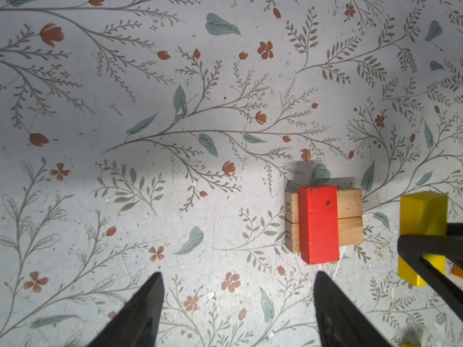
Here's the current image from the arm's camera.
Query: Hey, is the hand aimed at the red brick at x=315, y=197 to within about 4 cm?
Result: No.
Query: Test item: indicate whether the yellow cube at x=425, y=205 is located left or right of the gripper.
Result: Right.
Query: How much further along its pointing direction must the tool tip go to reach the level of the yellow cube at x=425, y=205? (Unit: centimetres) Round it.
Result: 6 cm.
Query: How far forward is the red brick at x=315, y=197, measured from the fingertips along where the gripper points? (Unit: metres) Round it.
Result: 0.09 m.
